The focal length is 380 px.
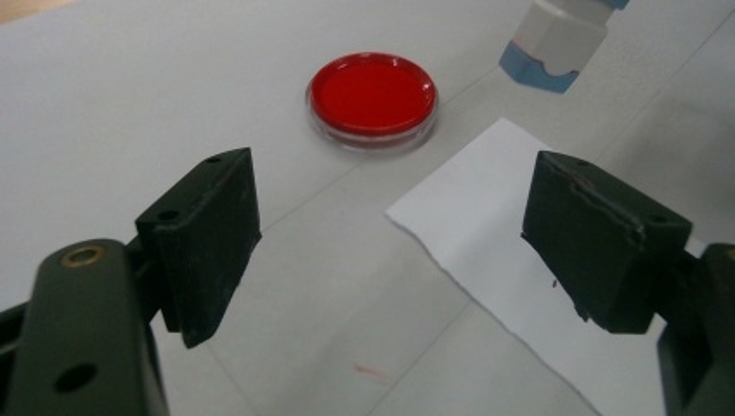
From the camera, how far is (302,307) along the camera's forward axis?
0.532 ft

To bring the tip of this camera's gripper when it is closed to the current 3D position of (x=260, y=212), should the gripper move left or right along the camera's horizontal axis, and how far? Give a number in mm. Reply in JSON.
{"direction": "left", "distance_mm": 59}

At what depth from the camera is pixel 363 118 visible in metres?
0.21

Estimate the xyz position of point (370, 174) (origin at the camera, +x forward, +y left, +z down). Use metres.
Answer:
(0.206, -0.001, -0.019)

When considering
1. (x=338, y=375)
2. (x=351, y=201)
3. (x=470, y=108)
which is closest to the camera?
(x=338, y=375)

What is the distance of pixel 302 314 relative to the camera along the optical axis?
160 millimetres

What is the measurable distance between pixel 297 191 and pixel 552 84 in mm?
127

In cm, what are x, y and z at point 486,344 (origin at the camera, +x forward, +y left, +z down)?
(15.4, -4.9, 5.6)

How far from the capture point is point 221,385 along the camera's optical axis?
14.3 centimetres

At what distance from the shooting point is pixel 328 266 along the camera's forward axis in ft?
0.57

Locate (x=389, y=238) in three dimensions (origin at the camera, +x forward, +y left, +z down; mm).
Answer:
(183, -10, 15)

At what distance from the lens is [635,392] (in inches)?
5.67

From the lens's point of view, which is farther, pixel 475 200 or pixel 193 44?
pixel 193 44

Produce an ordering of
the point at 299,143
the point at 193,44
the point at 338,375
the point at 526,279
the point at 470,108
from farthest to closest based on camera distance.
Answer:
the point at 193,44, the point at 470,108, the point at 299,143, the point at 526,279, the point at 338,375

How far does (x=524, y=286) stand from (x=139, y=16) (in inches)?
13.44

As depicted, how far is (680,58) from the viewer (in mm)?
277

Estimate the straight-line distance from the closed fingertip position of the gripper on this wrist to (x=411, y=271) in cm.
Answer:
7.5

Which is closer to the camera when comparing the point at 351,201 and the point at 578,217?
the point at 578,217

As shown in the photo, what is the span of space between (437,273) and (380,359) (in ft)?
0.15

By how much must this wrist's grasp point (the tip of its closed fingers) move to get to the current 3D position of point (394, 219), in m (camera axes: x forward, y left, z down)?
(0.080, -0.009, 0.010)

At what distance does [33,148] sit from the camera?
0.21m

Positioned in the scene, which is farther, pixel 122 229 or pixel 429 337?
pixel 122 229

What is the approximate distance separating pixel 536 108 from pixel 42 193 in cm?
28.8

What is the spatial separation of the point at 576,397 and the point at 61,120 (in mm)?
307

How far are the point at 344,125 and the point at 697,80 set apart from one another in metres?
0.25

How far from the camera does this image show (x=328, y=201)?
0.640 feet

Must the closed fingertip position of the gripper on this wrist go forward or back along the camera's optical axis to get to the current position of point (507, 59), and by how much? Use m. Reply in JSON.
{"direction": "forward", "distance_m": 0.026}
